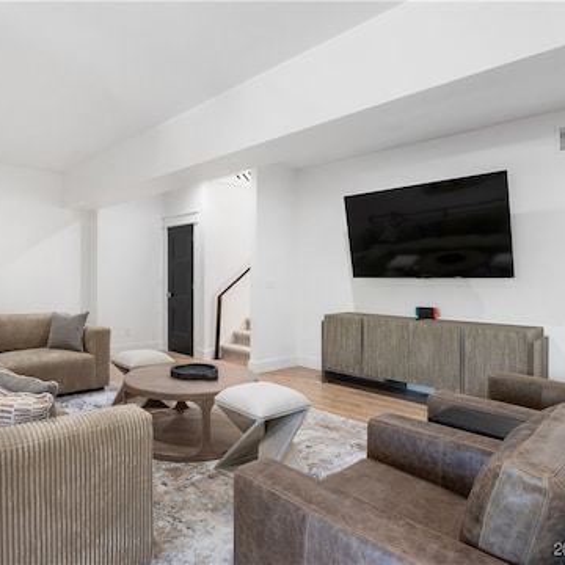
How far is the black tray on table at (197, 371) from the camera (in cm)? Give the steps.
Endpoints: (170, 371), (219, 371)
Actual size ≈ 36.1 cm
Size in pixels = 219 − 170 = 49 px
Focal length ≈ 440 px
Distance = focal length × actual size / size in pixels = 440 × 36.1 / 49 = 324.2 cm
